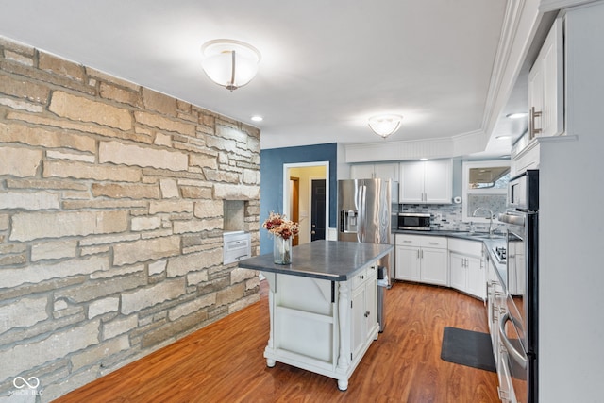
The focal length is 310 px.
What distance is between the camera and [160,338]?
2.93 meters

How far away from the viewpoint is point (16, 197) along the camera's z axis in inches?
79.3

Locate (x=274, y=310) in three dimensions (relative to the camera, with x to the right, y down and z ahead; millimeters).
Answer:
(-235, 916, 2615)

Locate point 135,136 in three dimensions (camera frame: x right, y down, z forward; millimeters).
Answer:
(-1468, -574, 2730)

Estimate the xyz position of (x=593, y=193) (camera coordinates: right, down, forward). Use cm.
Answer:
(102, -3, 108)

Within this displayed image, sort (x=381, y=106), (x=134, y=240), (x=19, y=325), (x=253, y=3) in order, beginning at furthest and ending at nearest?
(x=381, y=106) > (x=134, y=240) > (x=19, y=325) > (x=253, y=3)

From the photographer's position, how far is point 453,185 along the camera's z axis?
5.14 m

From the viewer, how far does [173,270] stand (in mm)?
3053

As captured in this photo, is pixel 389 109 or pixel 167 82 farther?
pixel 389 109

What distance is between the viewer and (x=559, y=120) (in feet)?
3.84

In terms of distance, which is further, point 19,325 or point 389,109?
point 389,109

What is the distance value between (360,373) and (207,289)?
1.85 metres

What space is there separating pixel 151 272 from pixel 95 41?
1.88m

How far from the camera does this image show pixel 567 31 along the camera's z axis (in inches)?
44.9

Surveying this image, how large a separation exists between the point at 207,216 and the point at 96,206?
1.18m

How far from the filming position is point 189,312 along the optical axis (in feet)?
10.6

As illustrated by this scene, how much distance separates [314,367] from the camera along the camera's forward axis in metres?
2.42

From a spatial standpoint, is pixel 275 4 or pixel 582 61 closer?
pixel 582 61

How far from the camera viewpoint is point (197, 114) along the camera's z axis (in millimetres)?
3383

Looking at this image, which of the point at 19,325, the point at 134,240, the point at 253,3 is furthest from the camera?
the point at 134,240

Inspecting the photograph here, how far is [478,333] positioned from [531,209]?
2.66m

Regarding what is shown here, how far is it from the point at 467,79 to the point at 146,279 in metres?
3.29

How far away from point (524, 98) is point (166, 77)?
2.74 meters
